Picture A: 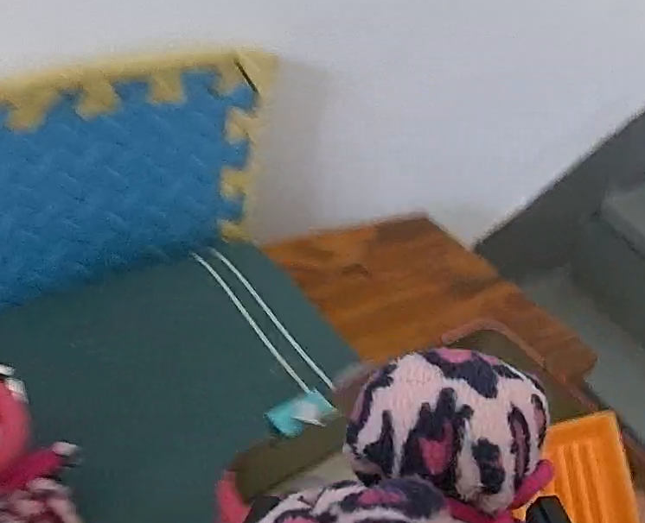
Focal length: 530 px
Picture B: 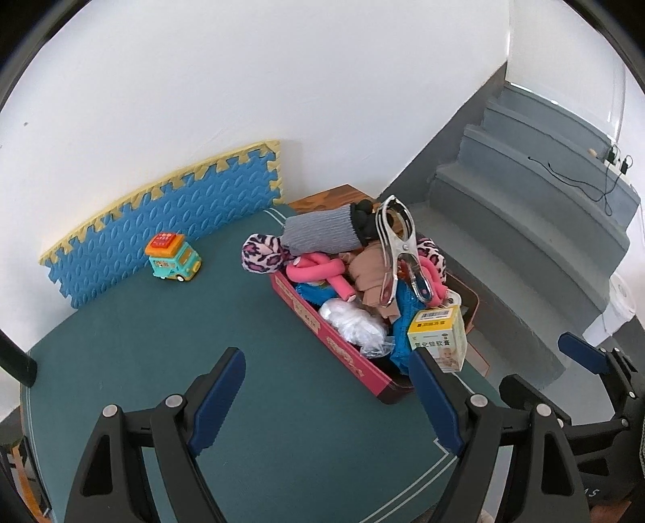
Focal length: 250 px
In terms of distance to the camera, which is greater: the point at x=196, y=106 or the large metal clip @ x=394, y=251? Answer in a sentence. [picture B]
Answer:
The farther one is the point at x=196, y=106.
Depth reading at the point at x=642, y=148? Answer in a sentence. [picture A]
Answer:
It's 88.6 cm away.
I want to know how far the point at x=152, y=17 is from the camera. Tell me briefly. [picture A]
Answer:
Around 33.2 cm.
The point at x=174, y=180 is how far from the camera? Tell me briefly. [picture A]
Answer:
Somewhere near 38.6 cm.
